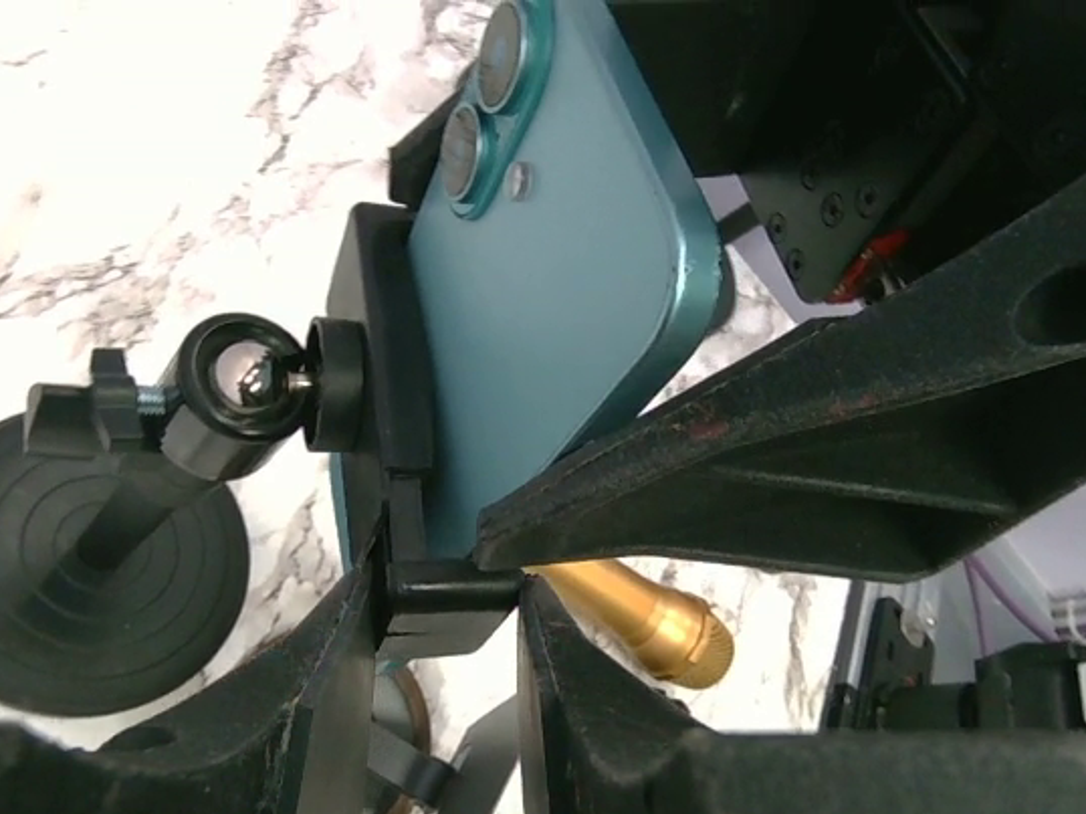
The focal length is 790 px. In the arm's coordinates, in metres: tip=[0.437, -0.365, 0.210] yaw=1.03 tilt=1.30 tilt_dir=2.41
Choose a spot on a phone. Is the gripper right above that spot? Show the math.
Phone: pixel (564, 241)
Going straight down, the gripper lands at: (447, 594)
Offset right in the image ~ -0.018 m (as if seen from straight overhead; perspective puts the point's pixel right of the landing spot)
Offset up in the image ~ 0.035 m
Image right, in the arm's axes = (cos(yaw), sin(yaw)) = (cos(1.03), sin(1.03)) = (0.515, 0.857)
Image up, in the arm's axes = (-sin(yaw), cos(yaw)) = (-0.857, 0.515)
Move = offset right * image right + offset up * image up = -0.018 * (0.515, 0.857) + 0.035 * (-0.857, 0.515) = (-0.039, 0.003) m
New position = tip + move = (0.437, -0.365) + (-0.039, 0.003) = (0.398, -0.362) m
Length of the move = sqrt((-0.039)**2 + 0.003**2) = 0.039 m
Lined up (within 0.02 m)? 0.039 >= 0.02, so no
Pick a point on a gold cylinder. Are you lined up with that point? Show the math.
Gold cylinder: pixel (671, 631)
Going straight down, the gripper lands at: (447, 594)
Offset right in the image ~ 0.226 m
Offset up in the image ~ 0.043 m (as if seen from straight overhead; perspective puts the point's pixel below the landing spot)
Image right, in the arm's axes = (cos(yaw), sin(yaw)) = (cos(1.03), sin(1.03)) = (0.515, 0.857)
Image up, in the arm's axes = (-sin(yaw), cos(yaw)) = (-0.857, 0.515)
Move = offset right * image right + offset up * image up = 0.226 * (0.515, 0.857) + 0.043 * (-0.857, 0.515) = (0.080, 0.216) m
New position = tip + move = (0.437, -0.365) + (0.080, 0.216) = (0.517, -0.149) m
Length of the move = sqrt(0.080**2 + 0.216**2) = 0.230 m
Lined up (within 0.02 m)? 0.230 >= 0.02, so no
